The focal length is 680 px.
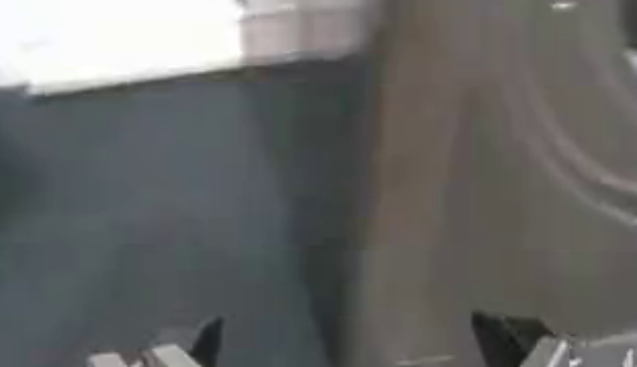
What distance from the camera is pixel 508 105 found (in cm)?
45.3

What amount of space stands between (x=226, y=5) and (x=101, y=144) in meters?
0.32

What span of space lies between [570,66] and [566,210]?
0.478ft

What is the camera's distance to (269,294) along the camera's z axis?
85.6cm

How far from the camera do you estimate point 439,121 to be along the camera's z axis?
44.9 centimetres

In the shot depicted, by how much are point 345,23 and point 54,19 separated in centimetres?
80.5

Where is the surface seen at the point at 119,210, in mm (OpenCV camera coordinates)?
(-285, 38, 972)

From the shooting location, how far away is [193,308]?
2.763 ft

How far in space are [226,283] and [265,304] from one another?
62mm

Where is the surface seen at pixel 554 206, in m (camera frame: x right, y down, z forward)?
(0.188, 0.018, 0.537)

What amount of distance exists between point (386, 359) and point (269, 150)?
1.632 ft

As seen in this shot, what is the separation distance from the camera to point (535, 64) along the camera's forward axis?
434mm

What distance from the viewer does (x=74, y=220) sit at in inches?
37.67

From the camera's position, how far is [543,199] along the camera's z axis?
1.741 feet

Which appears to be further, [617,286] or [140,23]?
[140,23]

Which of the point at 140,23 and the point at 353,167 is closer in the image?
the point at 353,167

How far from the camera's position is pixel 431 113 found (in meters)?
0.44

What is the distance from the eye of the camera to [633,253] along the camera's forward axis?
60.2 centimetres

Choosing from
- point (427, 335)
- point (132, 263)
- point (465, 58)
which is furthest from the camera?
point (132, 263)

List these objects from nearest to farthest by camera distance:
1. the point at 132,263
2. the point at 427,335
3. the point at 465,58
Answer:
the point at 465,58
the point at 427,335
the point at 132,263

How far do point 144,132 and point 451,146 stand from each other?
2.416 feet

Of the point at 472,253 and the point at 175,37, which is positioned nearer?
the point at 472,253

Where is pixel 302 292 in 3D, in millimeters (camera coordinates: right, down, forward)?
(-20, 137, 857)
